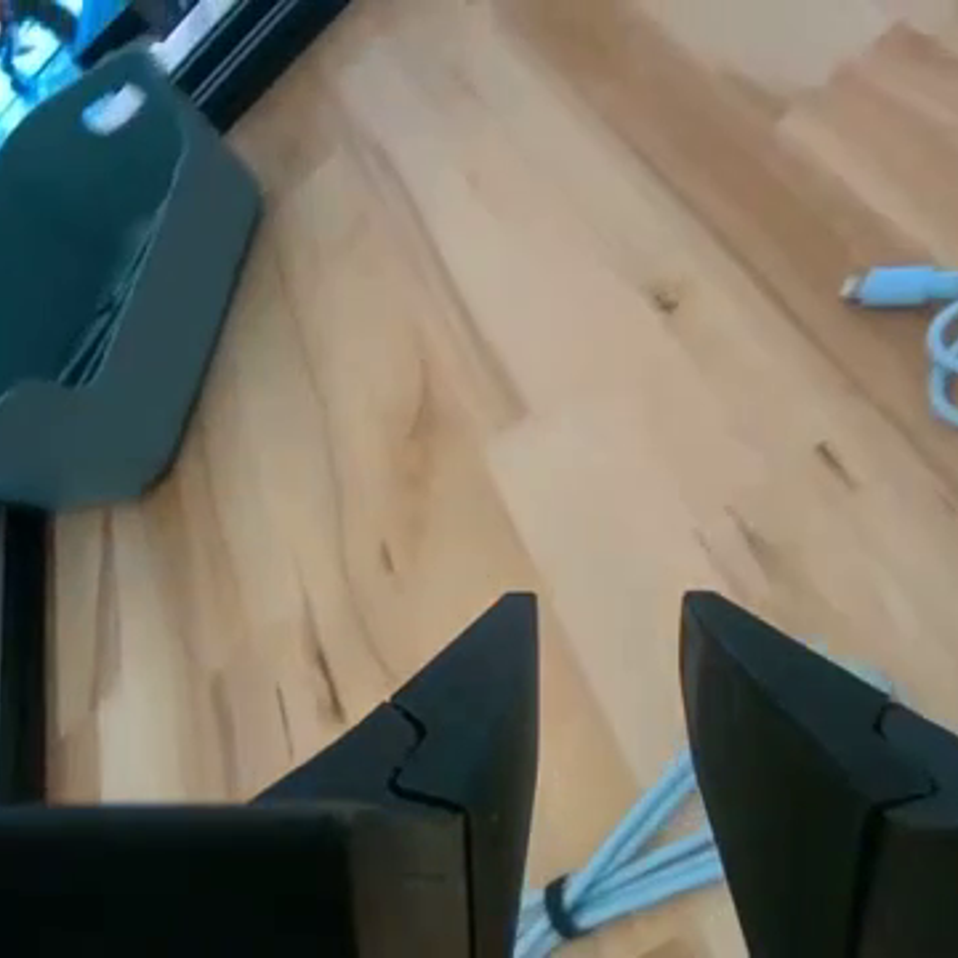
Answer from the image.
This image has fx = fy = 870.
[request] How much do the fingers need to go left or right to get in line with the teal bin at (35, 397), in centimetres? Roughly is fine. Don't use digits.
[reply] left twenty centimetres
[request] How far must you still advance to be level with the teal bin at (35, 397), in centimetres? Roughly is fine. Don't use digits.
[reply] twenty-two centimetres
